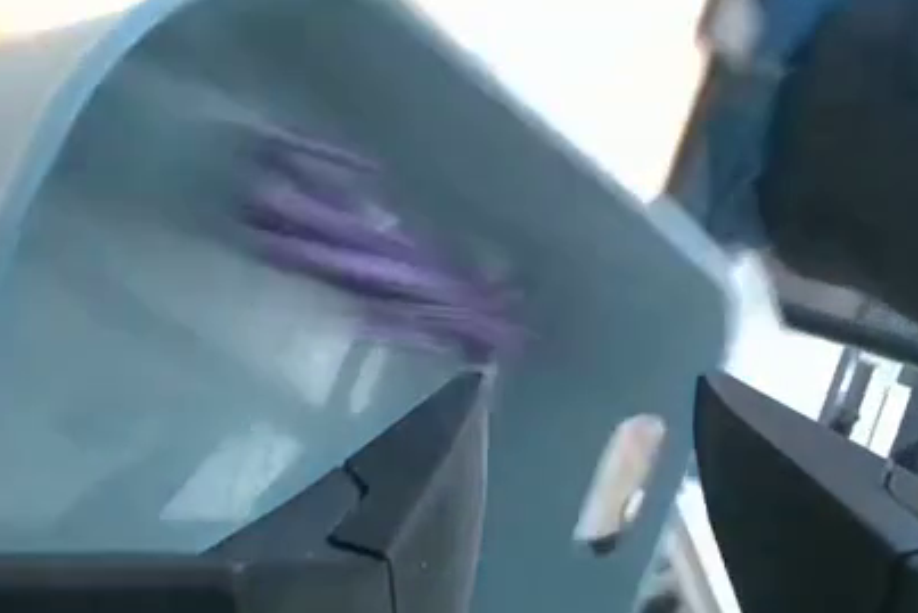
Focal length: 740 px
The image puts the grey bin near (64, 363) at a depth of 15.4 cm.
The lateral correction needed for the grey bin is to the left.
